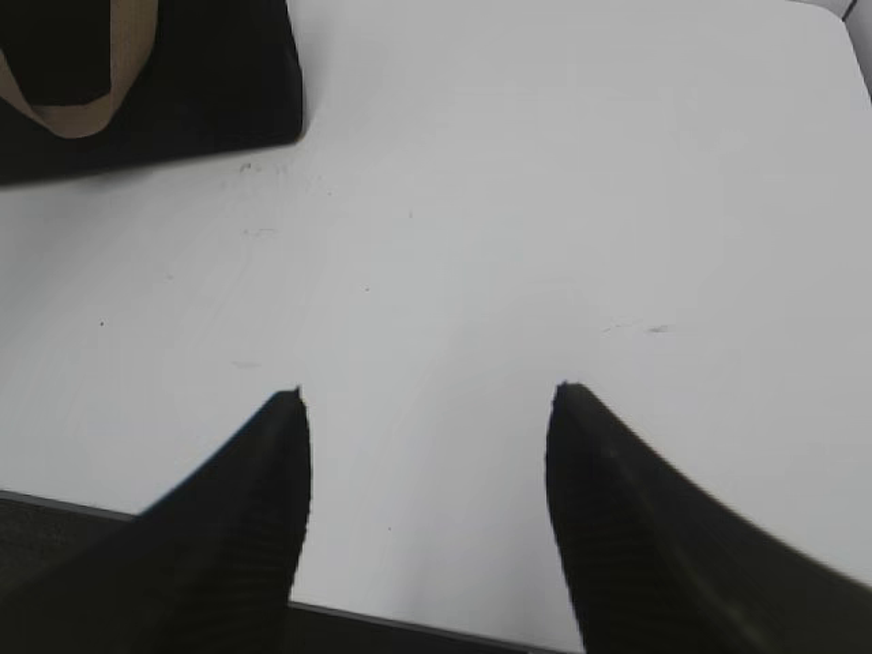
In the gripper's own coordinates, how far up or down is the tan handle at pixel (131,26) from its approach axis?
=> up by 2.3 in
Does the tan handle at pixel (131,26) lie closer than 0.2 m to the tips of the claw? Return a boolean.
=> false
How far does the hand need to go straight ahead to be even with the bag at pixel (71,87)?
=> 12.9 in
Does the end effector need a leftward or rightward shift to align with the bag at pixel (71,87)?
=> left
